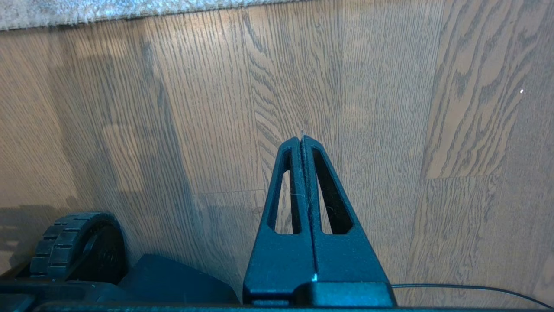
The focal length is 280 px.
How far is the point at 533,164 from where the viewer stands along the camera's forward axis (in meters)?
0.429

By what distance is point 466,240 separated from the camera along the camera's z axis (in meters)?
0.489

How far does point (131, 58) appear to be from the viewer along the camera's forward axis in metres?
0.374

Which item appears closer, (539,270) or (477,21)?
(477,21)

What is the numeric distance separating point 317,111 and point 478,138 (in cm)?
24.3

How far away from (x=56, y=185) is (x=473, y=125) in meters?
0.661

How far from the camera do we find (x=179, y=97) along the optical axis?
0.395 metres

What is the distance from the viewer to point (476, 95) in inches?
15.07

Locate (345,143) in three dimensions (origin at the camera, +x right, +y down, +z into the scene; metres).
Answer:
(0.098, -0.022, 0.413)

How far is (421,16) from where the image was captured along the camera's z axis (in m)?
0.342

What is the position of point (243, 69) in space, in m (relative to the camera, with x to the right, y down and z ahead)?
(-0.048, -0.120, 0.376)

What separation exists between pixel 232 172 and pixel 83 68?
9.91 inches

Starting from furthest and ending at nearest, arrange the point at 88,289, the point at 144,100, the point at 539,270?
the point at 539,270 → the point at 144,100 → the point at 88,289

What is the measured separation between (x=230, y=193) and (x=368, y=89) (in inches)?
10.36

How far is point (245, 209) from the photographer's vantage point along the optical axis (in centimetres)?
47.0

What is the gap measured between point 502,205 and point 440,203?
4.22 inches

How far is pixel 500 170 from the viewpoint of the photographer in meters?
0.433

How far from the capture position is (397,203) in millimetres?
454

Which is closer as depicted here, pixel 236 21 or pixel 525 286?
pixel 236 21

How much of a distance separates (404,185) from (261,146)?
0.232 metres

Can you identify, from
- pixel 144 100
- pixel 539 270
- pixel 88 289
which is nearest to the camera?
pixel 88 289

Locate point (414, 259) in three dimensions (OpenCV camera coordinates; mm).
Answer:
(246, 183, 506)
